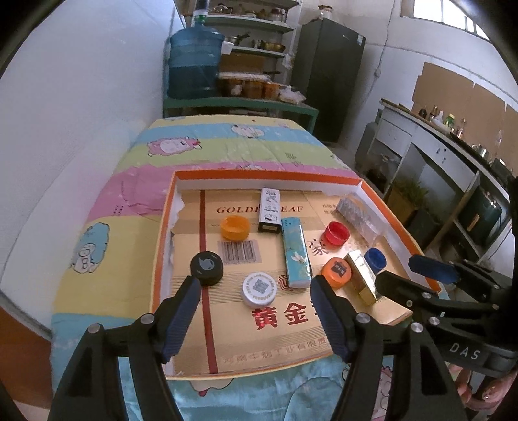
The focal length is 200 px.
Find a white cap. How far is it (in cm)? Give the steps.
Location: (259, 287)
Endpoints: (250, 307), (267, 274)
Size in pixels = √((267 - 250)² + (307 - 274)²) = 37 px
True size ≈ 3.1 cm
Depth = focal length × true size / size in pixels = 200 × 3.1 / 37 = 16.8 cm
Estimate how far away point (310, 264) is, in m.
0.18
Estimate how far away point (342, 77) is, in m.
1.51
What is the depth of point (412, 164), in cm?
102.8
